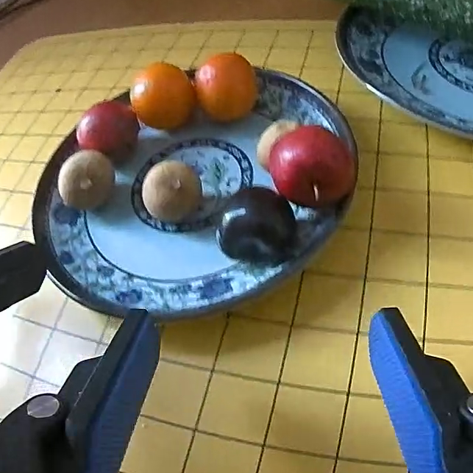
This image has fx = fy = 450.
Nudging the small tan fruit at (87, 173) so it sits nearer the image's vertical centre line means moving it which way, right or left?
Right

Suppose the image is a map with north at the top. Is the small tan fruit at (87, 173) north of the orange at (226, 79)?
No

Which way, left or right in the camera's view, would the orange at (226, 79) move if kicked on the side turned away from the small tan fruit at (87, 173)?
Left

